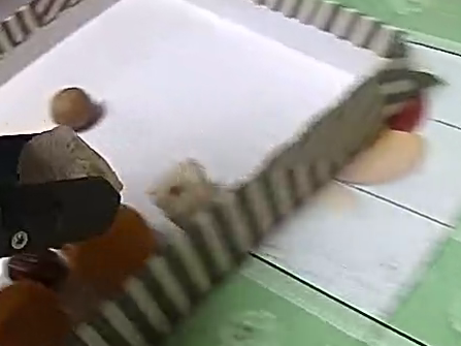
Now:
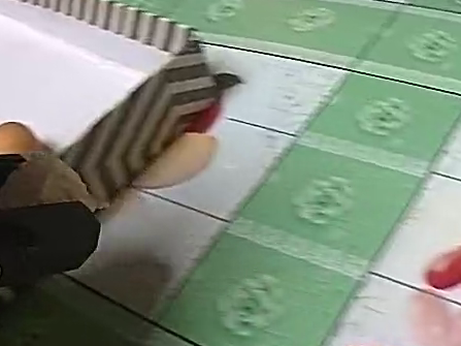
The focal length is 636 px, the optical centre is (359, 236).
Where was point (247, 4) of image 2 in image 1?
[431, 1]
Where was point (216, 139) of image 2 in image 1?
[424, 141]
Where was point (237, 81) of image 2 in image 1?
[437, 81]
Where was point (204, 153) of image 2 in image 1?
[413, 153]
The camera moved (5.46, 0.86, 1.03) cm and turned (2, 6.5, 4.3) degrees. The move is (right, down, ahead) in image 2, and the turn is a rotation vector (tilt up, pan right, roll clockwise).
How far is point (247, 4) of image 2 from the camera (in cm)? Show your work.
Same point in image 1: (431, 1)
Lens distortion: too large to triangulate
Estimated depth: about 33.2 cm
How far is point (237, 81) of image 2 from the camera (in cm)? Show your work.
Same point in image 1: (437, 81)
Lens distortion: too large to triangulate
Estimated depth: about 28.5 cm
